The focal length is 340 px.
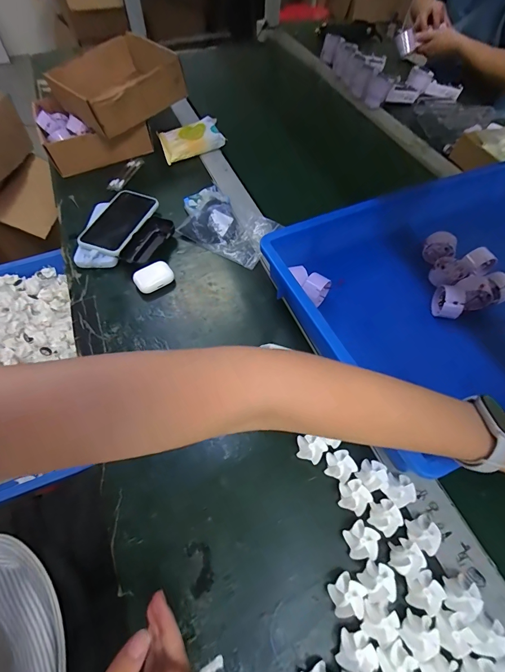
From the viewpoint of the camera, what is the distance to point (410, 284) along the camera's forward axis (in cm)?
57.5

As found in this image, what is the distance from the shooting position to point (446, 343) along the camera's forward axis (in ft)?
1.845

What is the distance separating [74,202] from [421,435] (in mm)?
715

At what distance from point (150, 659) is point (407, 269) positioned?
1.942 ft

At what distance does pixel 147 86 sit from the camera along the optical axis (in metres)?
0.624

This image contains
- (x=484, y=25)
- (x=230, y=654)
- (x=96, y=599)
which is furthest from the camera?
(x=484, y=25)

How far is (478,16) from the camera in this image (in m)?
1.014

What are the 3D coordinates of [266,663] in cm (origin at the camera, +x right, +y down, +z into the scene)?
(1.2, 29.2, 30.3)

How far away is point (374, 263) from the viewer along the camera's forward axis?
56.7 centimetres

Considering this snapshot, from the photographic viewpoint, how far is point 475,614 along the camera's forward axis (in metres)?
0.305

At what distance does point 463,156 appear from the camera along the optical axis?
0.748 meters

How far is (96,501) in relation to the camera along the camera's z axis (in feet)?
1.556

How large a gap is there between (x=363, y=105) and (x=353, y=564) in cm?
96.9

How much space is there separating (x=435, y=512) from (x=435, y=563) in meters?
0.051

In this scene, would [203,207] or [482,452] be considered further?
[203,207]

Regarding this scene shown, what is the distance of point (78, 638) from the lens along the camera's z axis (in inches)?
17.04

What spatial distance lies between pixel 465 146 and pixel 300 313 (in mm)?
586

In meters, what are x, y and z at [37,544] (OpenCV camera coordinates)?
(-0.294, 0.285, 0.463)

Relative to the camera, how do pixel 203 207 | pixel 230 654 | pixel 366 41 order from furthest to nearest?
1. pixel 366 41
2. pixel 203 207
3. pixel 230 654

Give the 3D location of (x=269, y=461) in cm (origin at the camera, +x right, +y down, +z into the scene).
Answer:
(2.0, 15.0, 40.5)

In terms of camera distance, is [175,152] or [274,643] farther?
[175,152]

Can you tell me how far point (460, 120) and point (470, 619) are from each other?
0.935m

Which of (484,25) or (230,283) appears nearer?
(230,283)
